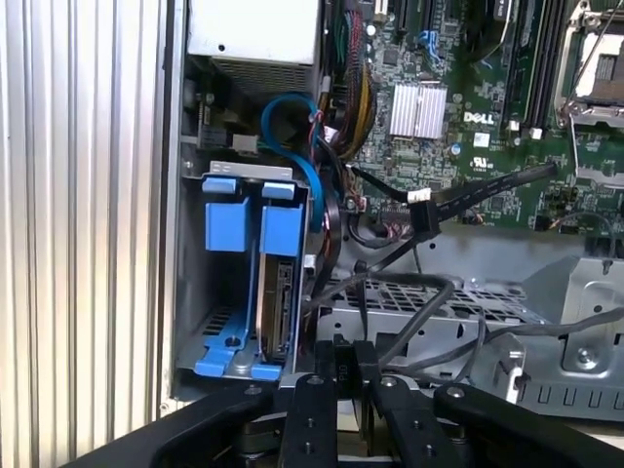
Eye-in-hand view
- Tell me how far into the scene the spot at pixel x=488, y=21 sits, measured from the camera. A rough figure will do. Reply in plain English.
- Along the camera's viewing axis, the spot at pixel x=488, y=21 is 26 centimetres out.
- what depth is the disk at
A rough figure will do. Reply in plain English.
- The distance between the camera and the disk comes out to 22 centimetres.
- What's the depth to the spot at pixel x=181, y=416? A rough figure will do. Reply in plain English.
- The spot at pixel x=181, y=416 sits 9 centimetres from the camera.
